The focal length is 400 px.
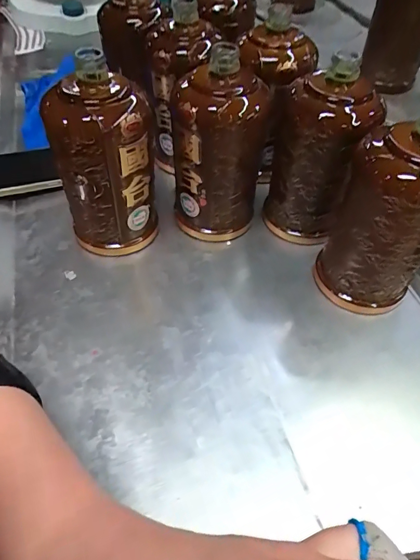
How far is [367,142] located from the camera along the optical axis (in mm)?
316

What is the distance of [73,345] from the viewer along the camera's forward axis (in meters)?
0.349

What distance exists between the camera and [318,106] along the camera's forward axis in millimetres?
355

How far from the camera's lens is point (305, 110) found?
0.354 m

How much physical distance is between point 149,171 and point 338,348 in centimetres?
23.9

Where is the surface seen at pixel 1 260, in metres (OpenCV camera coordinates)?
(-0.212, -0.020, 0.404)

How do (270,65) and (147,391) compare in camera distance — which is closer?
(147,391)

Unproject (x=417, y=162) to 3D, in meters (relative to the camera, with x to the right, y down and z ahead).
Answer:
(0.154, -0.087, 0.295)

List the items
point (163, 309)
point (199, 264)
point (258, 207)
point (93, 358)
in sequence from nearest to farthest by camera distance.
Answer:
point (93, 358)
point (163, 309)
point (199, 264)
point (258, 207)

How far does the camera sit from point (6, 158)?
1.607 feet

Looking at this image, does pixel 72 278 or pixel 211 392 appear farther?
pixel 72 278

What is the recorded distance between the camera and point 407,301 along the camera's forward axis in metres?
0.384

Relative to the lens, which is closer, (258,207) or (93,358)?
(93,358)

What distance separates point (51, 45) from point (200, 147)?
608mm

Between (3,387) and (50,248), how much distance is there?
24.5cm

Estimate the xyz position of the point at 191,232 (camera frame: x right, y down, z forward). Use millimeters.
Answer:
(-21, -53, 440)

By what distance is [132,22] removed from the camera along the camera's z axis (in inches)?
18.69

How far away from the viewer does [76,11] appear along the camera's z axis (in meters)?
0.743

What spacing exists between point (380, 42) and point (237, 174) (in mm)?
404

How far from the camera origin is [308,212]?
413 millimetres

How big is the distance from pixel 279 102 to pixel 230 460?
34.2 centimetres

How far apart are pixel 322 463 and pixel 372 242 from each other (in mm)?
177

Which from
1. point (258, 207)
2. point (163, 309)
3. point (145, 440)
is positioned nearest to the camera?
point (145, 440)
